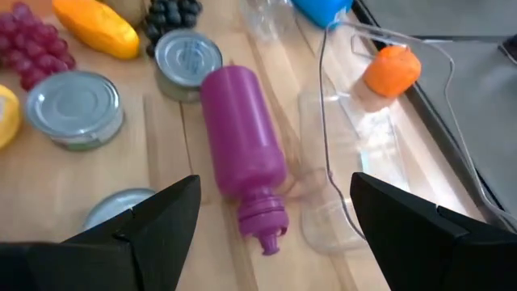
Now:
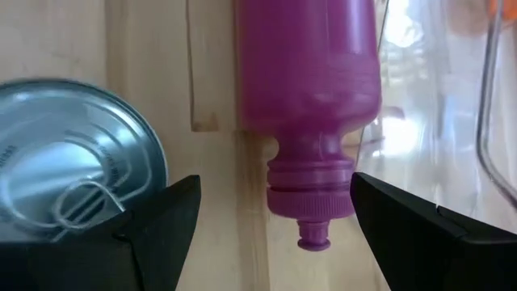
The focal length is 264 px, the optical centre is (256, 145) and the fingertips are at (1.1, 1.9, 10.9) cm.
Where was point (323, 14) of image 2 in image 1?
[247, 134]
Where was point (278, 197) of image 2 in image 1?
[242, 224]
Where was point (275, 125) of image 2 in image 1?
[233, 188]
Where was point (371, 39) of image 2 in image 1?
[271, 139]
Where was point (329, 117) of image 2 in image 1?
[259, 176]
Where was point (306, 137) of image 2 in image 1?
[252, 190]
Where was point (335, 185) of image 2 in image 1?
[270, 209]
